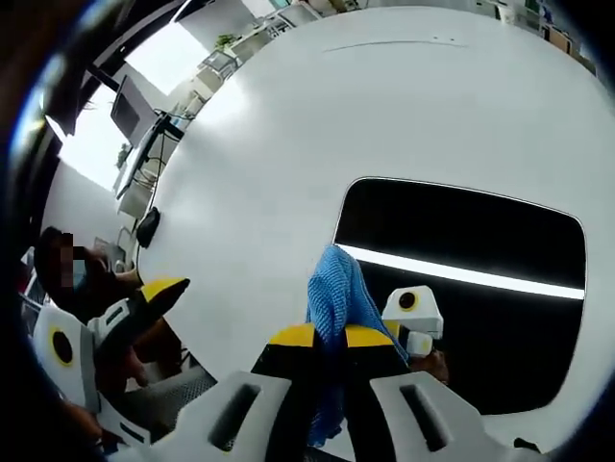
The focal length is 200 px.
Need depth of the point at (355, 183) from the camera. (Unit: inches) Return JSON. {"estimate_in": 6.4}
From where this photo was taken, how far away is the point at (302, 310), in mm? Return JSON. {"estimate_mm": 149}
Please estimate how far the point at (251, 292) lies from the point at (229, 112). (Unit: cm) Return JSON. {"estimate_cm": 39.5}
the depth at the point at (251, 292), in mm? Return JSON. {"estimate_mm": 175}
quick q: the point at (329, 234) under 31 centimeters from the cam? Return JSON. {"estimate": true}
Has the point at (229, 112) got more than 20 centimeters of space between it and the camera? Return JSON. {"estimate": true}
